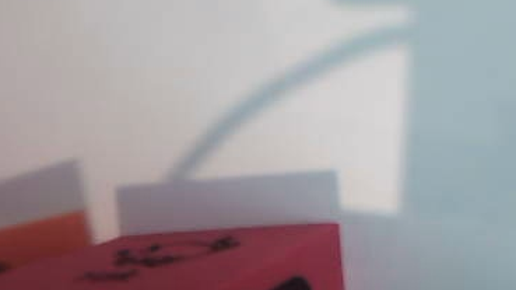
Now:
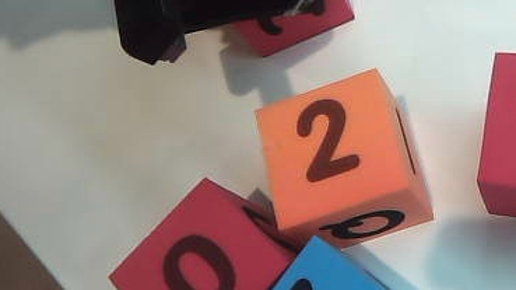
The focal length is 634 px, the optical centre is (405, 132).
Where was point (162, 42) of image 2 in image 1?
moved
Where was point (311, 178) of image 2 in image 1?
out of view
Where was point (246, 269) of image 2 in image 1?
out of view
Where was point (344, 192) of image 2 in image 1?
out of view
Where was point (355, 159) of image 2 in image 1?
out of view
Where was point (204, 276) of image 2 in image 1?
out of view
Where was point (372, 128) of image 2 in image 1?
out of view
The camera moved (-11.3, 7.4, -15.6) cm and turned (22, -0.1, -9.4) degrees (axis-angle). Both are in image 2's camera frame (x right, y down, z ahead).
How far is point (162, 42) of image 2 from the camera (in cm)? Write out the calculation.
Match in image 1: it moved, so can't triangulate
Depth by eye: about 20.5 cm
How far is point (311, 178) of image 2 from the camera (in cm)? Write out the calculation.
Match in image 1: out of view, so can't triangulate
Depth by eye: about 23.2 cm
